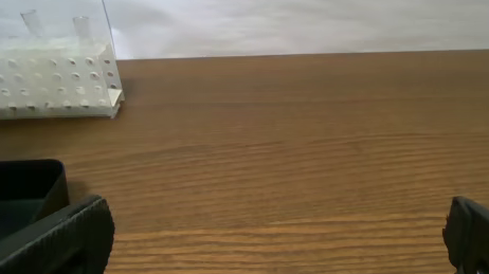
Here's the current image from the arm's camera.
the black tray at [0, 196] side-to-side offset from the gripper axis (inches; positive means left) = 10.6
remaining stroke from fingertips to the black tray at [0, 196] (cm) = 13.7
